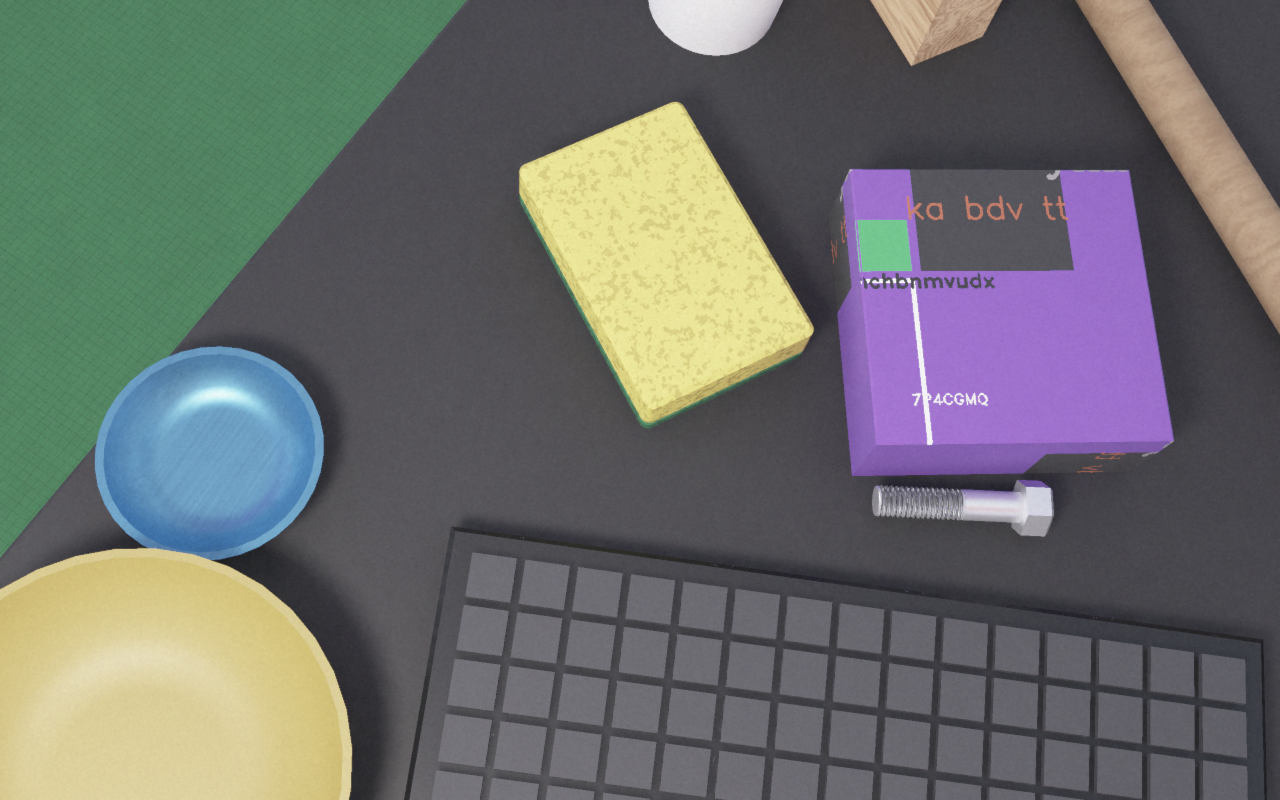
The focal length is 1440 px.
Question: Kindly provide the distance between the bolt at (972, 505) and the spot at pixel (956, 287). Measure in cm. Reply in plain English.
Answer: Straight-line distance, the bolt at (972, 505) to the spot at pixel (956, 287): 8.1 cm.

Question: In this picture, how far from the camera is the box at (995, 323), in cm? Use a full sentence.
Answer: The image puts the box at (995, 323) at a depth of 53.1 cm.

Question: Estimate the distance that separates the box at (995, 323) and the bowl at (209, 452). Measure in cm. Use a full sentence.
Answer: The distance separating the box at (995, 323) and the bowl at (209, 452) is roughly 29.3 cm.

Question: Checking: how far is the bolt at (972, 505) from my camera right now, in cm? Use a full sentence.
Answer: As far as I can tell, the bolt at (972, 505) is 53.5 cm from the camera.

